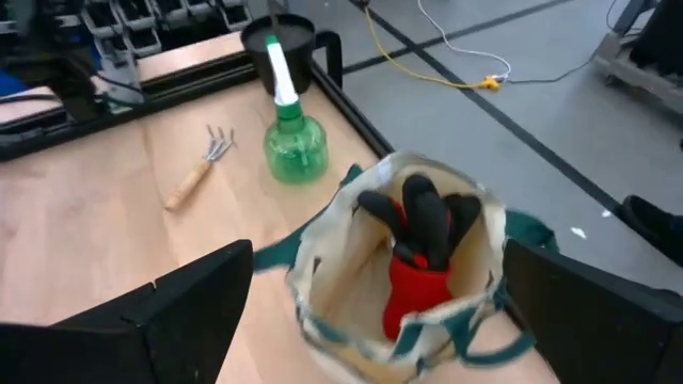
What is the lateral distance, with direction, from the gripper tips to the spray bottle (cm)? Format: JSON Positive means left.
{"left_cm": 7.5}

What depth does the camera see the spray bottle at (cm)? Format: JSON
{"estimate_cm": 45.1}

Robot, how far forward along the gripper's axis is the gardening bag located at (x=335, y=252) from your fingertips (cm)? Format: JSON
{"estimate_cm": 16.8}

Is the gardening bag within 4.5 centimeters of the gripper's line of approach? Format: JSON
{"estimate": false}

